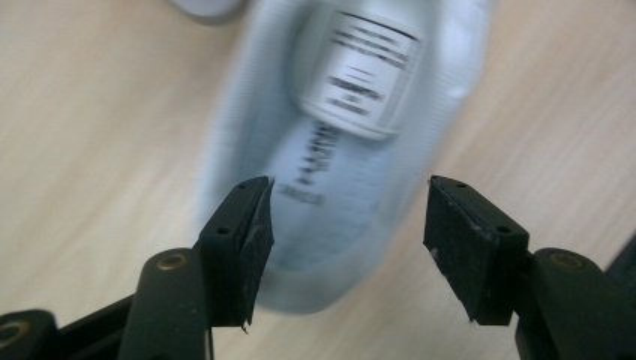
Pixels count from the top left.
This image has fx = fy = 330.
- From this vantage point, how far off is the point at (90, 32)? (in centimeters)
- Looks like 19.6 cm.
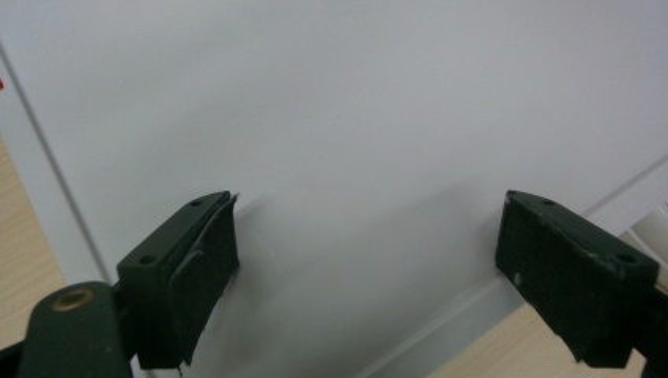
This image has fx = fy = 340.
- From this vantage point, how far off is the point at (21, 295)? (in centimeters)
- Looks like 25.0 cm.
